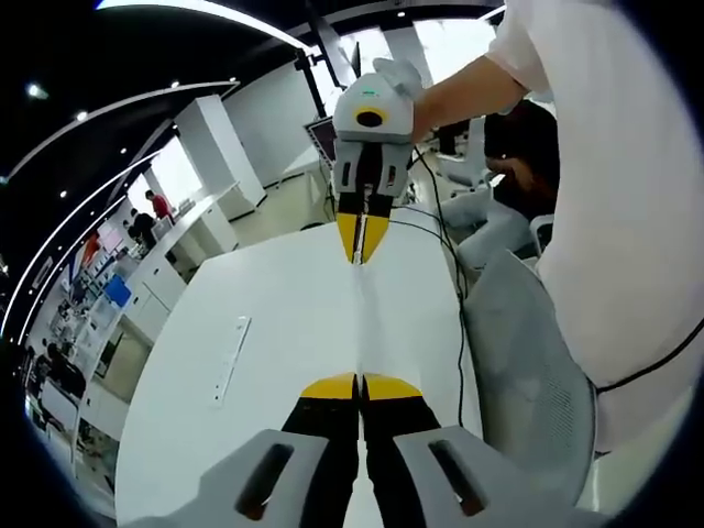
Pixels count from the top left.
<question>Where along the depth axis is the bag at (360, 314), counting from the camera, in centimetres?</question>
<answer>53.3 centimetres</answer>
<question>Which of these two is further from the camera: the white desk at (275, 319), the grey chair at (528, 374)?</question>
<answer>the white desk</answer>
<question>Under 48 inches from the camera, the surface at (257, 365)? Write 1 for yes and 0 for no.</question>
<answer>1</answer>
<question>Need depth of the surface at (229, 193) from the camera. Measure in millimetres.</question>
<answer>3666 millimetres</answer>
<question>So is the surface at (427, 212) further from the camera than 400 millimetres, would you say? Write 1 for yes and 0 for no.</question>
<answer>1</answer>
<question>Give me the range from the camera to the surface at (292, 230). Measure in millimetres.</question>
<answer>2770 millimetres</answer>
